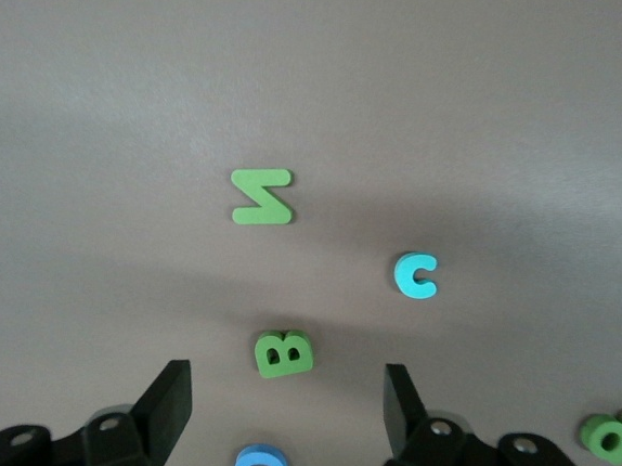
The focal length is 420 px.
(1) Based on this photo, what's the distance between the spot at pixel (389, 421) and the spot at pixel (175, 130) in centimetres? Just the number.
Solution: 17.9
(2) Depth of the spot at pixel (314, 353) from the viewer in centimetres? Just the number.
Solution: 24.4
(3) What's the as-the-crow-flies distance from the spot at pixel (467, 287) to the spot at pixel (520, 462) in centimetres? Just the number.
Solution: 14.8
(4) So how far is the spot at pixel (314, 353) from the spot at pixel (586, 118) in centimetres? Just the number.
Solution: 19.7
(5) Is the distance from the camera to the spot at pixel (355, 77) greater than the distance to the spot at pixel (520, 462)? Return a boolean.
Solution: True
(6) What depth would a depth sensor at the camera report for the spot at pixel (175, 130) in centimetres? Just the number.
Solution: 22.9
(7) Distance of the spot at pixel (389, 421) from the lens in centimetres? Just the number.
Solution: 14.4
(8) What depth does the camera see the spot at pixel (467, 287) at in centimetres? Just the number.
Solution: 23.6
